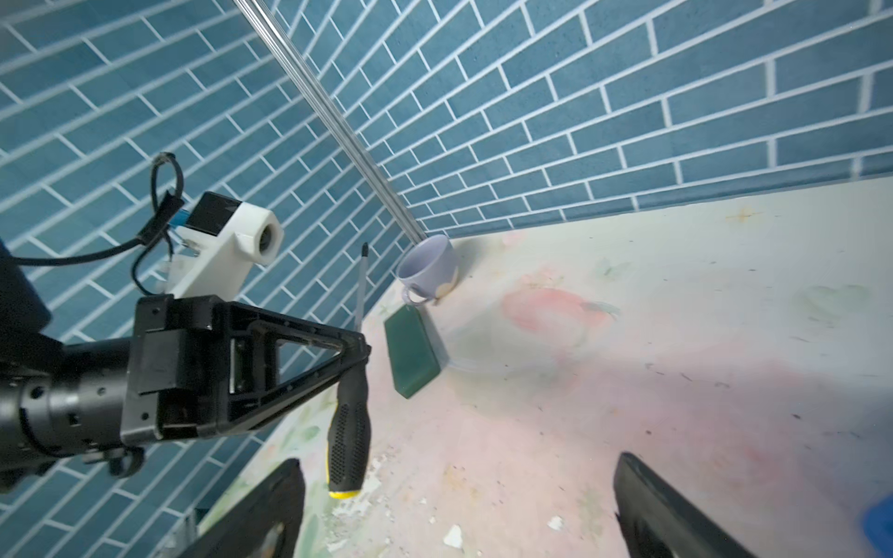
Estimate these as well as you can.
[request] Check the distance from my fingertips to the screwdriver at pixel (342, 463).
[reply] 10.0 cm
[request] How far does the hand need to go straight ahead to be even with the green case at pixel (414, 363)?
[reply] 31.9 cm
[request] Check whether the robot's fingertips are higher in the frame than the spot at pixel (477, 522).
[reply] yes
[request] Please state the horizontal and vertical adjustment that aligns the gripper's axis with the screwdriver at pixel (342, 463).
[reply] 5.8 cm left, 6.6 cm down
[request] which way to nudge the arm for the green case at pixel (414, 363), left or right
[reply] left
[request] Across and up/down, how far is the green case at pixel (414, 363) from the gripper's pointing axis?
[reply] 5.7 cm left, 22.5 cm down
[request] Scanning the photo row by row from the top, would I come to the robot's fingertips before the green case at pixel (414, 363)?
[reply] no
